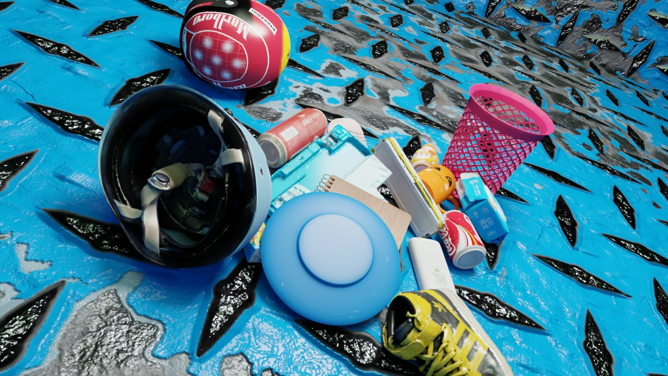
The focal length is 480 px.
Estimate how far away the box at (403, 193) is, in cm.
93.0
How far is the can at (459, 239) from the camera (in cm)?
90.1
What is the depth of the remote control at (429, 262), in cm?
83.8
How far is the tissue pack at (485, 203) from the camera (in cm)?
97.0
